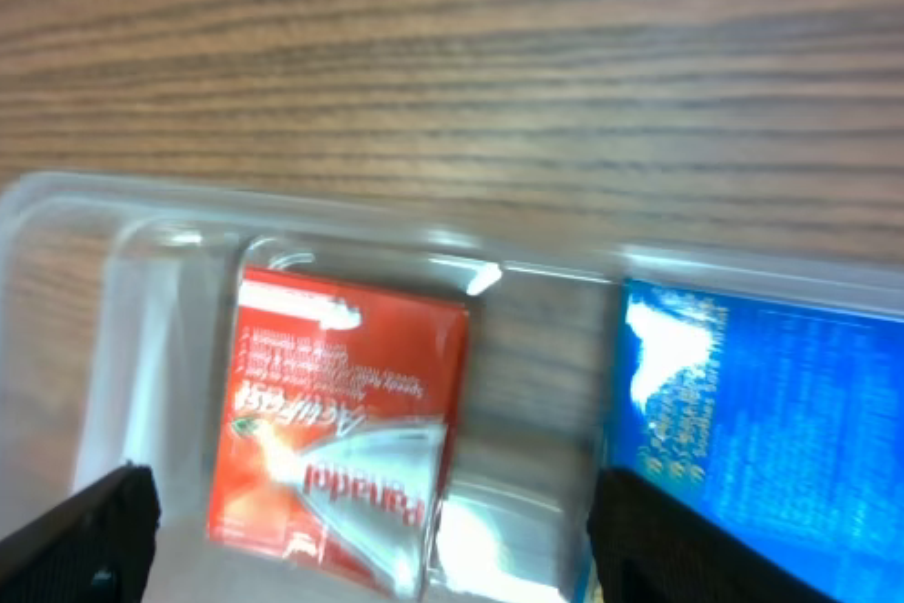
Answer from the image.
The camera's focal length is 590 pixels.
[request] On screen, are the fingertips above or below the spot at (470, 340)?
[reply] Below.
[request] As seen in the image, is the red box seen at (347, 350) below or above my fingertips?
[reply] Above.
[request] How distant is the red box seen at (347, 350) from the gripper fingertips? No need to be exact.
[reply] Around 8 cm.
